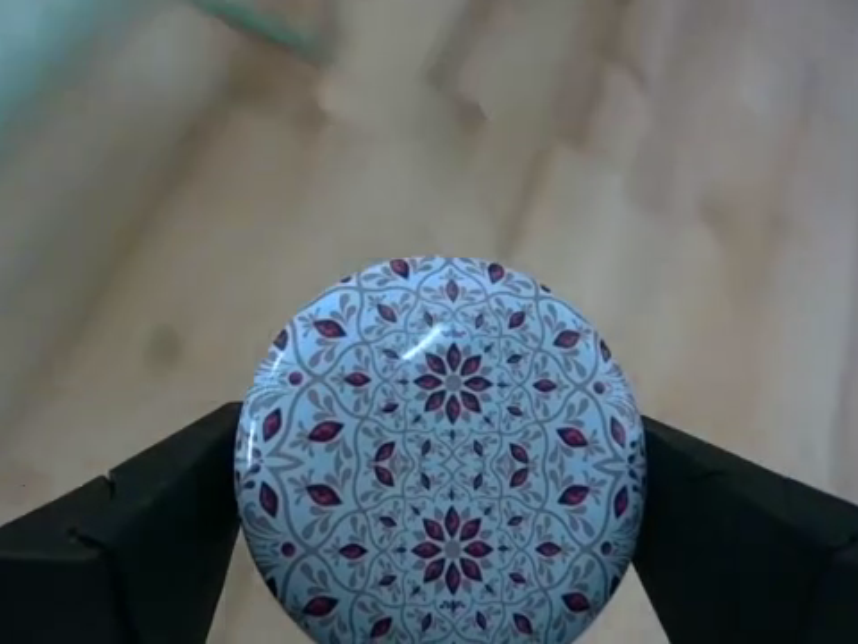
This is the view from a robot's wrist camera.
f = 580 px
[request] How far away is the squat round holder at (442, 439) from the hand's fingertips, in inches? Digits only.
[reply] 1.1
